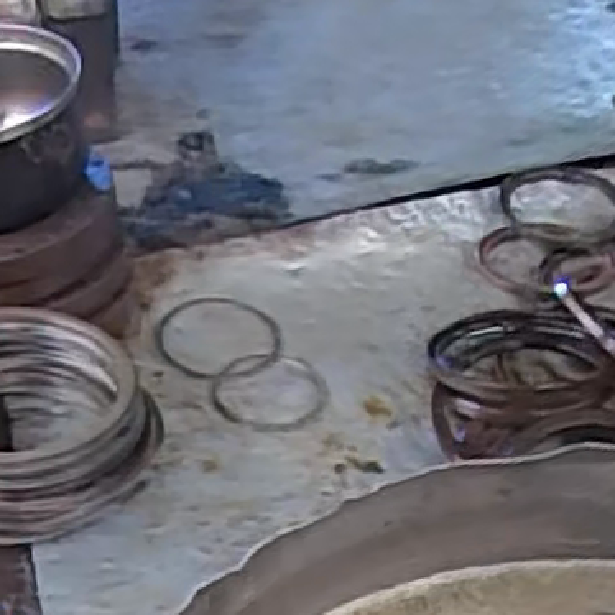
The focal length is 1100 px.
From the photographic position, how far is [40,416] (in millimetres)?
1024

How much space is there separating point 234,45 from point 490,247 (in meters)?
0.716

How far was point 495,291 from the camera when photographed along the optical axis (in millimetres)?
1229

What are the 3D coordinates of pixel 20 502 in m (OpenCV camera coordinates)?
(-0.230, 0.157, 0.863)

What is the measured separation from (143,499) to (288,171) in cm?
63.7

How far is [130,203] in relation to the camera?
4.591 feet

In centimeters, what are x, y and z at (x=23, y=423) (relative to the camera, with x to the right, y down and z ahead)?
(-27.0, 11.0, 102.5)

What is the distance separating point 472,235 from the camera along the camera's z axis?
1.319 meters

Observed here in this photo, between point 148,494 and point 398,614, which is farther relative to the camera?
point 148,494

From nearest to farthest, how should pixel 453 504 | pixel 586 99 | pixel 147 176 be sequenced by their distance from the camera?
pixel 453 504
pixel 147 176
pixel 586 99

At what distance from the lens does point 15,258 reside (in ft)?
3.217

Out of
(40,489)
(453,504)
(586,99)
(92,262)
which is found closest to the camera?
(453,504)

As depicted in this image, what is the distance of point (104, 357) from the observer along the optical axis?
993mm

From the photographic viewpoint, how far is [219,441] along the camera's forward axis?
3.365ft

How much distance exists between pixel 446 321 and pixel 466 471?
69.7cm

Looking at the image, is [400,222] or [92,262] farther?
[400,222]

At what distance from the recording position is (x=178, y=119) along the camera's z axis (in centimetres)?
156.3

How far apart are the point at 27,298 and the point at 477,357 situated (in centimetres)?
45.0

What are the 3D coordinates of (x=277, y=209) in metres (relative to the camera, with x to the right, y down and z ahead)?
(-0.038, -0.118, 1.340)

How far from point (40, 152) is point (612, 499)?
2.021 feet

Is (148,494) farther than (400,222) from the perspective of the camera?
No

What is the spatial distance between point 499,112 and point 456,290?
543 mm

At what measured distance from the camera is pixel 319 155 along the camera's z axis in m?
1.531
